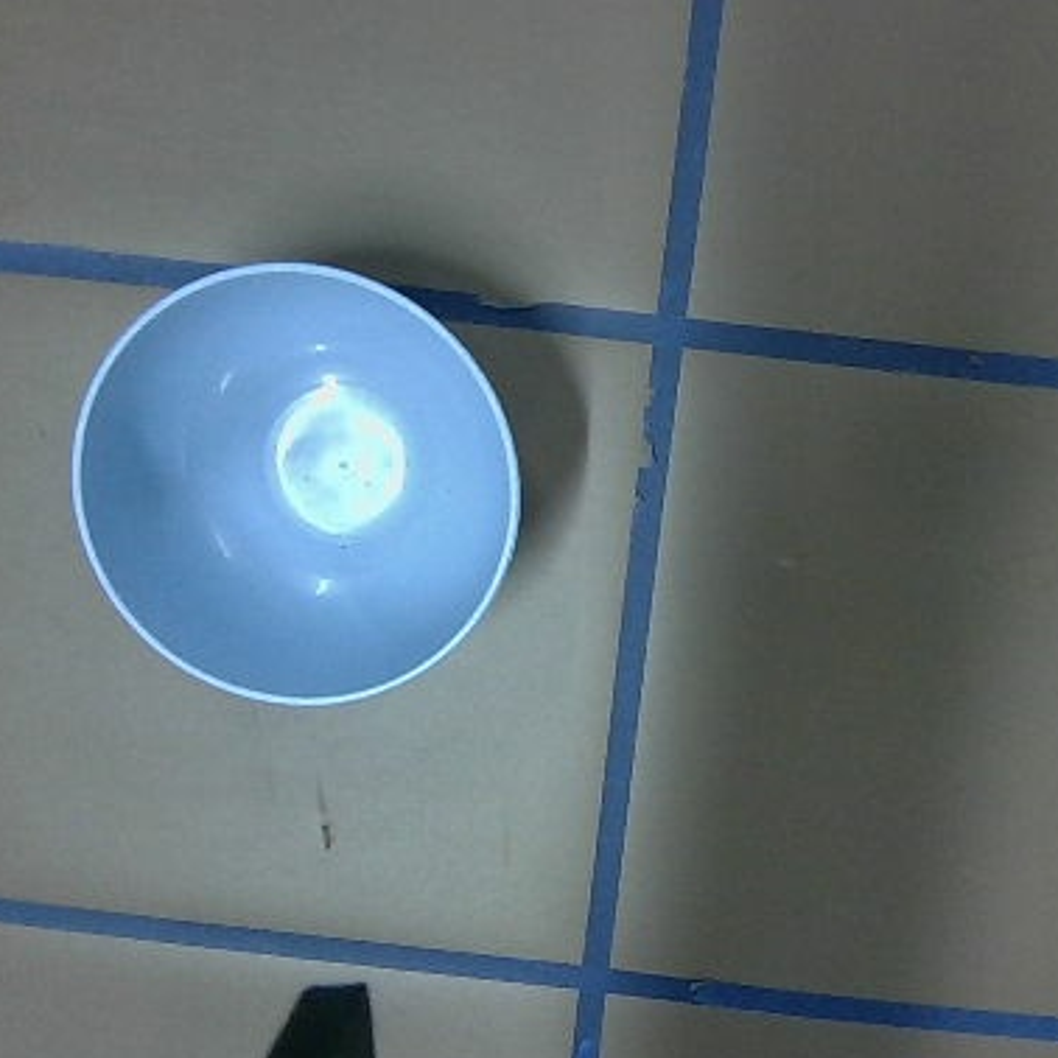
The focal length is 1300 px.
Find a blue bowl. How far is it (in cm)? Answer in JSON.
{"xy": [300, 480], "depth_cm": 43.7}
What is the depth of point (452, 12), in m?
0.414
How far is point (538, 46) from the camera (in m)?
0.416
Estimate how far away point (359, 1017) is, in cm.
14.1
